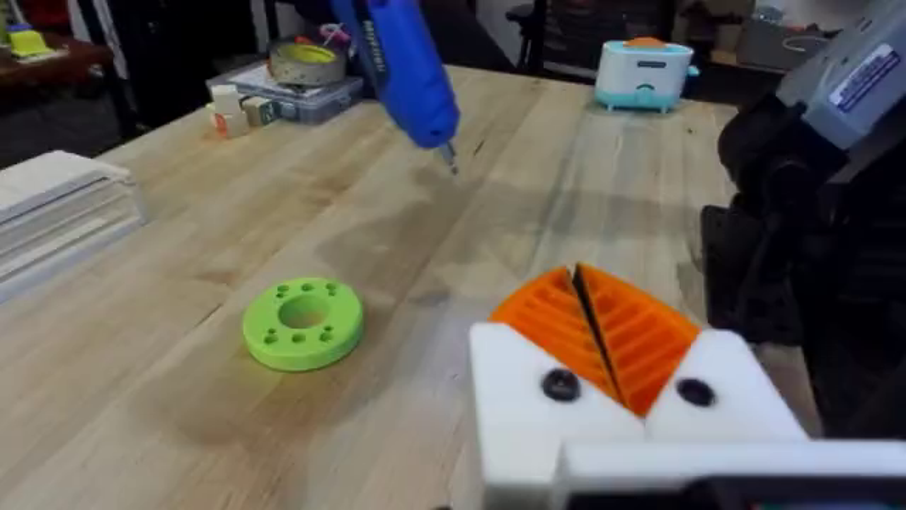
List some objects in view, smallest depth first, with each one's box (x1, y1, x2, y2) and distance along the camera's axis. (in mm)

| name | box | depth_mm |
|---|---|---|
| blue electric screwdriver | [331, 0, 460, 174] | 307 |
| green round disc | [242, 278, 364, 371] | 402 |
| clear plastic container | [207, 62, 364, 125] | 705 |
| tape roll | [269, 41, 345, 86] | 720 |
| white toy toaster | [595, 38, 699, 112] | 781 |
| yellow object | [279, 44, 336, 64] | 793 |
| yellow object | [8, 30, 54, 58] | 1258 |

